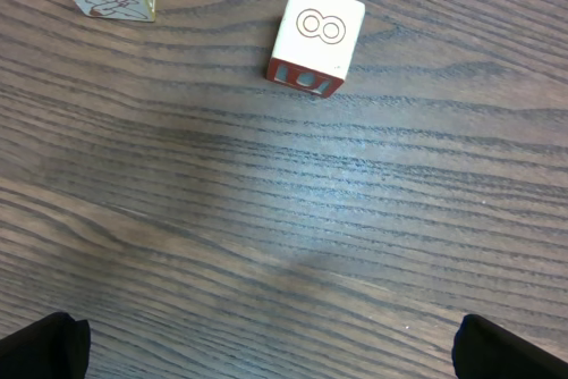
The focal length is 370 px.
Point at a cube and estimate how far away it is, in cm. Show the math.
Location: (320, 26)
Opposite edges: (278, 30), (352, 52)
Size in the image = √((352 - 278)² + (52 - 30)²) = 77 px
True size ≈ 2.9 cm
Distance = focal length · true size / size in the image = 370 · 2.9 / 77 = 13.9 cm
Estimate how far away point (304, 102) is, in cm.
17.1
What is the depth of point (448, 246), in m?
0.177
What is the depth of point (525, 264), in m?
0.179
